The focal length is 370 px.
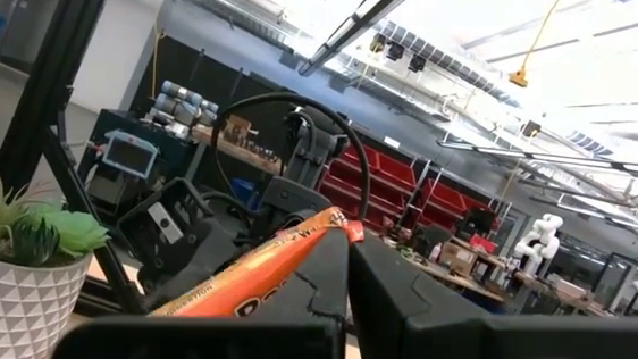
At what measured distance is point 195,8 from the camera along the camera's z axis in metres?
4.65

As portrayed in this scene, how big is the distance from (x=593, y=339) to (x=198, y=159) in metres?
2.61

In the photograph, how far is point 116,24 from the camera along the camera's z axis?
14.638ft

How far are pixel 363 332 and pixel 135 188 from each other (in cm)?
291.5

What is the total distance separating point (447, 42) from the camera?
4027 mm

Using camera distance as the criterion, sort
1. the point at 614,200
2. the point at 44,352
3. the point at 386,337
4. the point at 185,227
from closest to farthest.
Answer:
the point at 386,337 < the point at 185,227 < the point at 44,352 < the point at 614,200

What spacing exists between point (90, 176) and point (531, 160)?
511.9 cm

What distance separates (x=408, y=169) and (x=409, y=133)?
0.68 meters

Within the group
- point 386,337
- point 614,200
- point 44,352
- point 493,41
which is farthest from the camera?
point 614,200

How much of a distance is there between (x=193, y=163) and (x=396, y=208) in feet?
9.10

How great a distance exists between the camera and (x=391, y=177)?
4.53 m

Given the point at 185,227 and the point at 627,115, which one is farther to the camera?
the point at 627,115

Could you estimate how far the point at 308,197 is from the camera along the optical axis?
1.085 feet

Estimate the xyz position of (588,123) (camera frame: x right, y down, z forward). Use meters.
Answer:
(3.290, -0.686, 4.553)

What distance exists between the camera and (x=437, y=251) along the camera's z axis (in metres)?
3.51

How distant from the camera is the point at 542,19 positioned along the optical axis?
336.5 centimetres

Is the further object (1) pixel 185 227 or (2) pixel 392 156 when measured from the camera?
(2) pixel 392 156

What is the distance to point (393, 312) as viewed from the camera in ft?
0.21

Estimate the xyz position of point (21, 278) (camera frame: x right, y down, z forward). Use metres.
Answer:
(-0.298, 0.099, 0.354)

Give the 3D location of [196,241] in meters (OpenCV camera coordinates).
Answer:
(-0.078, 0.040, 0.233)

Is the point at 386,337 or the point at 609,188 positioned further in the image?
the point at 609,188

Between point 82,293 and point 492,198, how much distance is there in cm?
511.5

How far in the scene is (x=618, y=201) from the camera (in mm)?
4827
